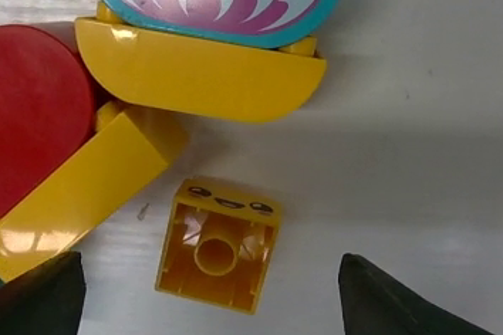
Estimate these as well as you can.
Q: Rotate the picture so its right edge becomes the top. Is the yellow bar near column 68, row 202 now above or below the yellow cube near column 219, row 244?
A: Below
Q: Which side of the yellow cube near column 219, row 244, left or right as the camera sees it, would you poke so that it slides farther from the yellow bar near column 68, row 202?
A: Left
